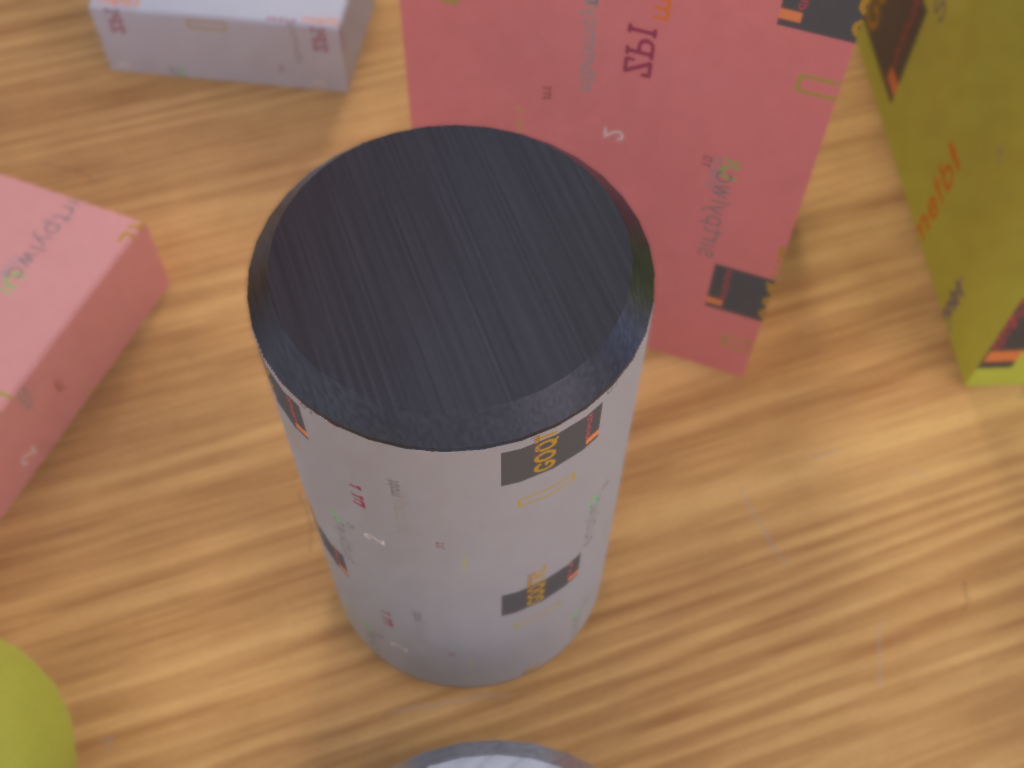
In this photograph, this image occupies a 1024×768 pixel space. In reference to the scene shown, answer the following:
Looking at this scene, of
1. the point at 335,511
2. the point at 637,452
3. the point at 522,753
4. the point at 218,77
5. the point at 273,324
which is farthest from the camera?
the point at 218,77

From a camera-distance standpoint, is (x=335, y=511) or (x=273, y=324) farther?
(x=335, y=511)

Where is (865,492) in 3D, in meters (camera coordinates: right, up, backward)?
(0.093, -0.028, -0.292)

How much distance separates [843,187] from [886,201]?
0.045 feet

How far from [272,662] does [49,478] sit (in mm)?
81

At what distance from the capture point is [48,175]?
1.148 feet

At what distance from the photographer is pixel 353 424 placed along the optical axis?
0.17m

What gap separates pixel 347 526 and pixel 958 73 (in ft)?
0.71

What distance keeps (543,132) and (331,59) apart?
0.13m

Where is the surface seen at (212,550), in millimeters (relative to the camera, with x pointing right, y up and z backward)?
(-76, -42, -282)

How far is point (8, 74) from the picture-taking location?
37.4 cm

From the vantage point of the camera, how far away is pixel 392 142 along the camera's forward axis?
0.19m

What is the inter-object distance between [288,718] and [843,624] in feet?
0.44

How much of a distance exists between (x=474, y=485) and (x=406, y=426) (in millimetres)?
17

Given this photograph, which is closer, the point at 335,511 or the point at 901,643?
the point at 335,511

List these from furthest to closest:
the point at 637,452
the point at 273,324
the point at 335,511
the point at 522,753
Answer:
the point at 637,452, the point at 522,753, the point at 335,511, the point at 273,324

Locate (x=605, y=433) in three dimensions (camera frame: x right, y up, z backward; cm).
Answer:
(1.5, -0.8, -18.3)

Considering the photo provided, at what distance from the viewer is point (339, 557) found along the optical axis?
222 millimetres

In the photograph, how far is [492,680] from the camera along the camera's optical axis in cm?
25.6

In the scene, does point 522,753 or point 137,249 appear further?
point 137,249

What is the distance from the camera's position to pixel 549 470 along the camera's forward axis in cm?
17.8

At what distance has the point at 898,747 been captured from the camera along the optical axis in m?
0.26

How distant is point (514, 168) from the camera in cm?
18.8
